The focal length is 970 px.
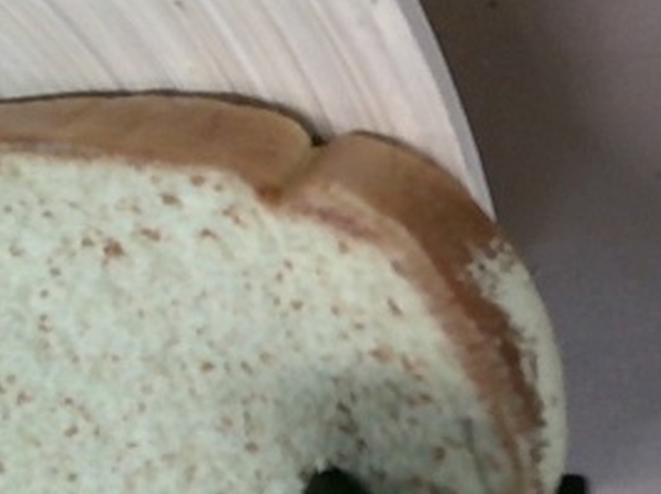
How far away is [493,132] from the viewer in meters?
0.17

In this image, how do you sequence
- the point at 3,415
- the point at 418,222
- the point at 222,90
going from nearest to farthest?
the point at 418,222, the point at 222,90, the point at 3,415

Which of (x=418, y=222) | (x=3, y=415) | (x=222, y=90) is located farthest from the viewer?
(x=3, y=415)

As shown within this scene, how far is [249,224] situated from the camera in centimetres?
14.0

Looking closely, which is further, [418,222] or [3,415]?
[3,415]

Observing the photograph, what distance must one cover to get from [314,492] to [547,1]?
3.49 inches

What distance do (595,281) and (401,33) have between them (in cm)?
7.8

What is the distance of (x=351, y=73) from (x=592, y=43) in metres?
0.05

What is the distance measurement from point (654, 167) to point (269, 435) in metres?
0.08

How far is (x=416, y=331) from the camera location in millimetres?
135

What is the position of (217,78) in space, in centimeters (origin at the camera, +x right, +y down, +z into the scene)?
(-1.7, -2.7, 15.5)

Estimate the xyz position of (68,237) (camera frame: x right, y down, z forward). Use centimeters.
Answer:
(-3.9, -0.2, 15.7)

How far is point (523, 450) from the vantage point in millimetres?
138

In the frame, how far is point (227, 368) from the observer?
156 mm

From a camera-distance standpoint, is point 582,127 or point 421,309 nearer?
point 421,309

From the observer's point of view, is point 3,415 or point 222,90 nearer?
point 222,90

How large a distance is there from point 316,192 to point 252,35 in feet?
0.09

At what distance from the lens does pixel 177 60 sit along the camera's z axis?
6.16 inches

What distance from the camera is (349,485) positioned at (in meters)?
0.16

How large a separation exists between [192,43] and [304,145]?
2.5 cm

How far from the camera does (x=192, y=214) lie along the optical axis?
0.472 ft

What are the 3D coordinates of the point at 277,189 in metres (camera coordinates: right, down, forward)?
(-0.007, -0.008, 0.137)

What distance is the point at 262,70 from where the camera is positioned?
149 millimetres
